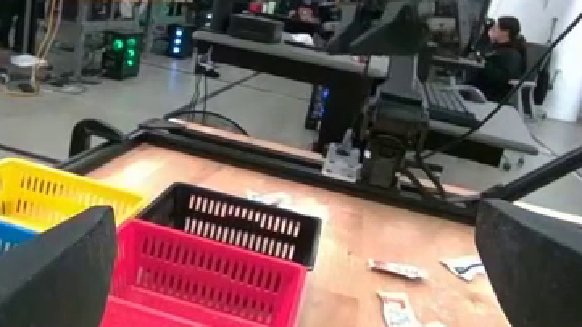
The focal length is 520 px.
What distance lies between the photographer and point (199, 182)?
0.690 meters

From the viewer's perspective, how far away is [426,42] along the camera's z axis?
1.839ft

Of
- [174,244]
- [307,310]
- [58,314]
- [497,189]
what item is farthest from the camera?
[497,189]

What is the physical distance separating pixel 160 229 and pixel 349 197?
38.7 centimetres

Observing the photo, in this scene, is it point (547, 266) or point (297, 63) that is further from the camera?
point (297, 63)

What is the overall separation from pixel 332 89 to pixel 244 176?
1.507 feet

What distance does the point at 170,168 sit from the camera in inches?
28.36

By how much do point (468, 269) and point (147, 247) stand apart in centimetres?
36.9

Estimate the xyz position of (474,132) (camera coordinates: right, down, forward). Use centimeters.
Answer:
(36.2, -6.2, 107.0)

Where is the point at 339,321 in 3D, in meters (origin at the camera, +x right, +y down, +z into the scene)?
(0.040, 0.133, 0.458)

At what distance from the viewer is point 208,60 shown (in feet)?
4.136

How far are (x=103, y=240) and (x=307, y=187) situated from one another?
663 mm

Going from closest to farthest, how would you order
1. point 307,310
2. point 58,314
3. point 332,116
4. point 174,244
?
point 58,314 → point 174,244 → point 307,310 → point 332,116

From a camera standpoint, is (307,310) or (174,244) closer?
(174,244)

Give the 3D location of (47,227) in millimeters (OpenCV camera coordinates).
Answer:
(-229, 61, 476)

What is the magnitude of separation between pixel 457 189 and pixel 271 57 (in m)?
0.534

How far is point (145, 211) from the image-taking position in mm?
452

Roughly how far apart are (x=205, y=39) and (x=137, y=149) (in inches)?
20.56

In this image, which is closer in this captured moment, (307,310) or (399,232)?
(307,310)

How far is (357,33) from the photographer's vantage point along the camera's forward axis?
0.582 m

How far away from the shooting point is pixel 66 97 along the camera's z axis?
3.508 meters

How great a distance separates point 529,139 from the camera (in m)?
1.093

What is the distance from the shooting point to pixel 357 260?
0.573 metres
